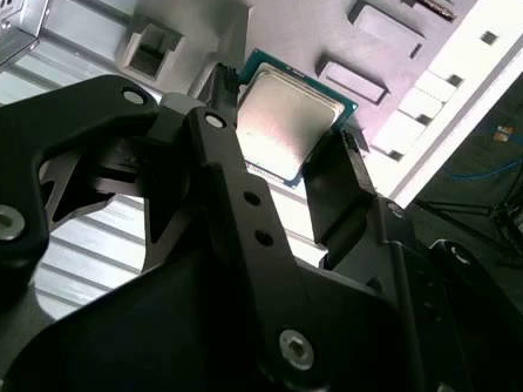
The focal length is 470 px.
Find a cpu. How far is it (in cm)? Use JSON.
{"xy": [292, 120], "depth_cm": 15.8}
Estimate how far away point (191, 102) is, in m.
0.13
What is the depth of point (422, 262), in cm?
10.0
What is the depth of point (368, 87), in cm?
36.0
